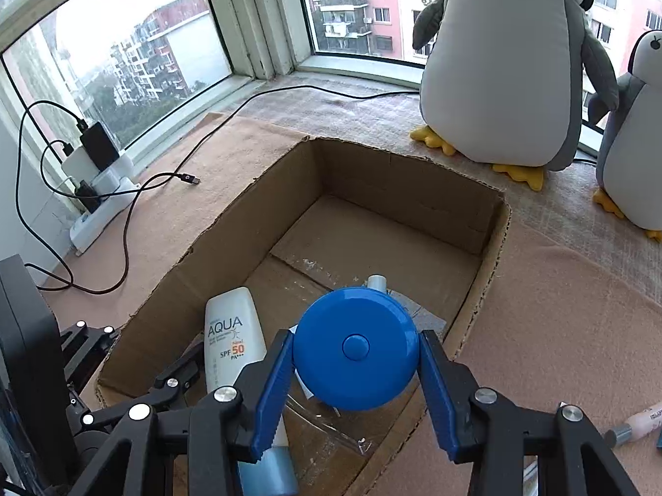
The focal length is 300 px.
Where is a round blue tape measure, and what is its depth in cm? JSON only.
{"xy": [354, 342], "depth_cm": 10.7}
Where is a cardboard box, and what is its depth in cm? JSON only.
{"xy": [338, 214], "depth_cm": 25.7}
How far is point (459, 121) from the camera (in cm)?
25.7
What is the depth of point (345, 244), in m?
0.24
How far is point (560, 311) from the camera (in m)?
0.19
